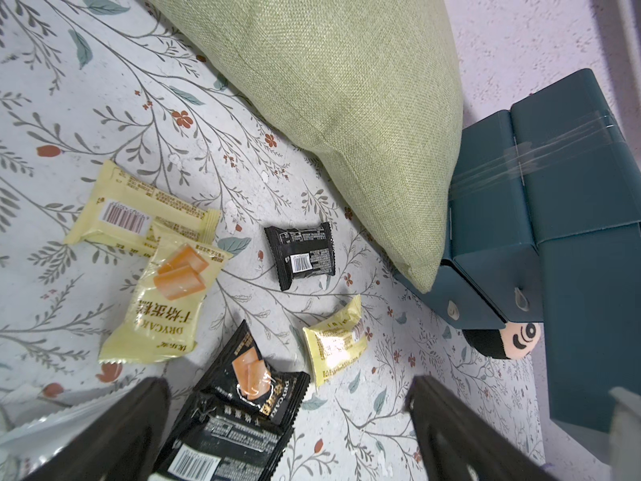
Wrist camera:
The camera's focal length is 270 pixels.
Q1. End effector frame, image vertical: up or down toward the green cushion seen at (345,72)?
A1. up

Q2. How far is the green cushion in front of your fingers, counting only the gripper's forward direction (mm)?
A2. 165

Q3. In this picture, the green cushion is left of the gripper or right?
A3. right

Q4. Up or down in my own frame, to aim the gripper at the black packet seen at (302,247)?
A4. down

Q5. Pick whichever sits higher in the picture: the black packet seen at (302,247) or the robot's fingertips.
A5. the black packet seen at (302,247)

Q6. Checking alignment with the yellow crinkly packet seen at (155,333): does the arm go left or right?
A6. left

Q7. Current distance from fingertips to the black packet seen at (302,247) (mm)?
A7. 157

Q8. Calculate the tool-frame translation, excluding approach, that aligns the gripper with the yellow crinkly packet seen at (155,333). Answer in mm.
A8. left by 80 / down by 27

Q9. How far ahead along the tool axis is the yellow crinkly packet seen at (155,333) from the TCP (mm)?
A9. 53

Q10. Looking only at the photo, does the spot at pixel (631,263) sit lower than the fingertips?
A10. no

